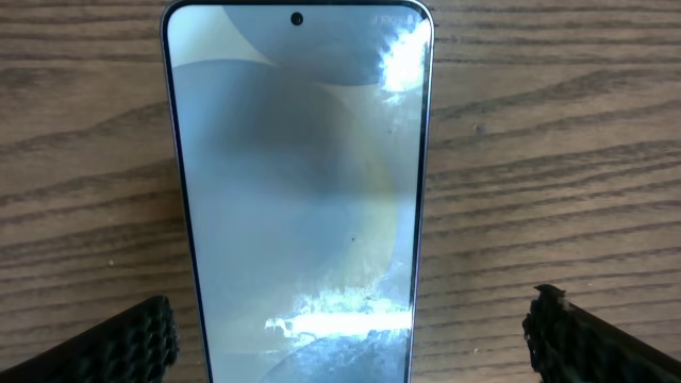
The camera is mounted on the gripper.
In the left-right direction, the phone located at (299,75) is displaced from the claw by 0.011m left.
The approach depth from the fingertips to the phone is about 0.033m.
Measured in the wrist cam image, the phone's vertical distance from the end effector's aim line is 0.059m up.
